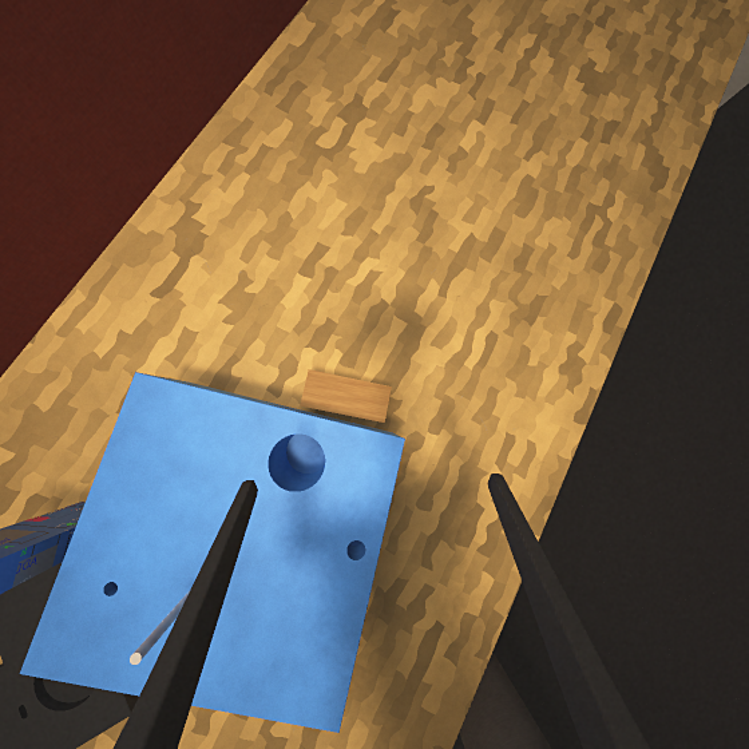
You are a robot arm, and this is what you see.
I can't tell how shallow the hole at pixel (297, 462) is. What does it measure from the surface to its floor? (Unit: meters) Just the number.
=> 0.061
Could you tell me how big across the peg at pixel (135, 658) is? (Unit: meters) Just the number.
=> 0.005
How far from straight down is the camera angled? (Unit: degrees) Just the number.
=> 9
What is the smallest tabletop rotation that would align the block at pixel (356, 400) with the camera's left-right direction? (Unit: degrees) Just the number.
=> 11
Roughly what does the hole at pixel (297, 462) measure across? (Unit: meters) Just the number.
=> 0.041
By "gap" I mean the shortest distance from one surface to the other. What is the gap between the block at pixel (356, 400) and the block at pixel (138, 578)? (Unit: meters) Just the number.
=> 0.004
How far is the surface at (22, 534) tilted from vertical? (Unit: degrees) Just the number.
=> 0
